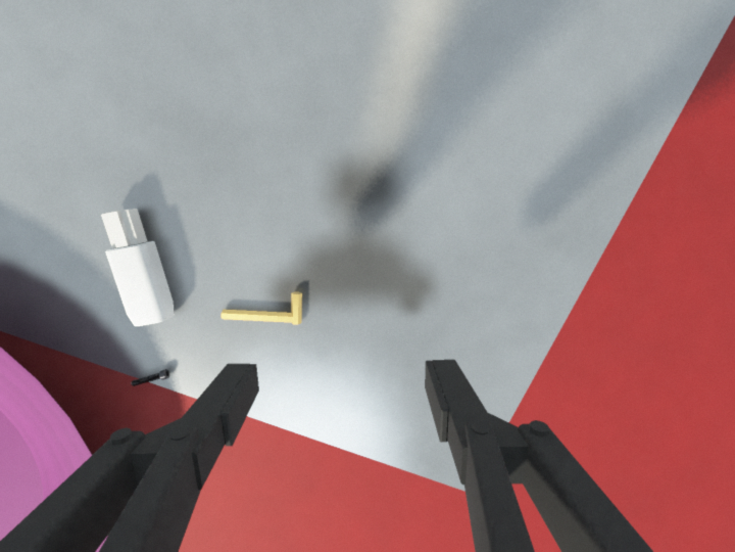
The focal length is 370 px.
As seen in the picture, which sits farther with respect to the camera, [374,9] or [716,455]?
[716,455]

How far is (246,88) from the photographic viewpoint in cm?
15.2

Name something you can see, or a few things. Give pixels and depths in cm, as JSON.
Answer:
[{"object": "hex key", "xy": [270, 316], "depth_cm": 17.0}, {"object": "bolt", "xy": [153, 377], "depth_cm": 17.8}, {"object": "plug", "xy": [137, 269], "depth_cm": 15.6}]

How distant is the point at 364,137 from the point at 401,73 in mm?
29

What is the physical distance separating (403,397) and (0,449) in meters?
0.206

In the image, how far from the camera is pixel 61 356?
0.180 m

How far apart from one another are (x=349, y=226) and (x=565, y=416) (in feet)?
0.482

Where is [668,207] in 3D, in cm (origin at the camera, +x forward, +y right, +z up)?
(16.5, 13.5, 3.1)

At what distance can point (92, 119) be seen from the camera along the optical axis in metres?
0.155

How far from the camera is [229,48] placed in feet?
0.489

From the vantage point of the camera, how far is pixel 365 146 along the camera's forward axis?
0.518 feet

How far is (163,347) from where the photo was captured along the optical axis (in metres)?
0.178

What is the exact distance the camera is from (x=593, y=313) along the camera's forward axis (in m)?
0.177

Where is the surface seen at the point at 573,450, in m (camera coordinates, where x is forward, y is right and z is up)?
(0.194, 0.109, -0.092)

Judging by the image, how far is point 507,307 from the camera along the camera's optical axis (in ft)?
0.573

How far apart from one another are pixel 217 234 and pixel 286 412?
0.309 ft
